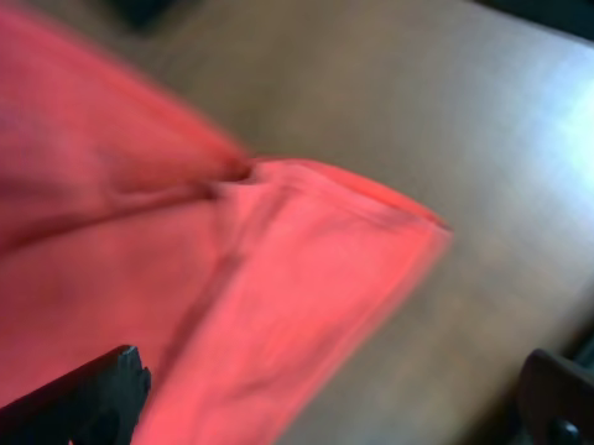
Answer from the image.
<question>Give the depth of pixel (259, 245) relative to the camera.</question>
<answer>0.278m.</answer>
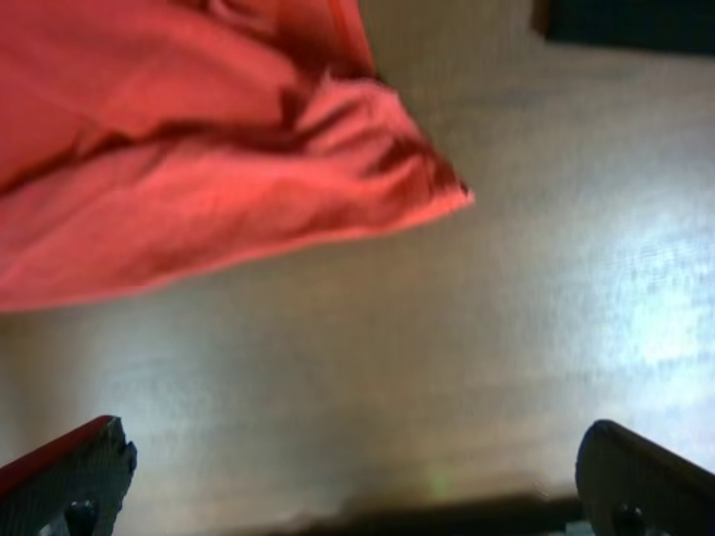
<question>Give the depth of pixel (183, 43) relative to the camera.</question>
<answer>0.262m.</answer>
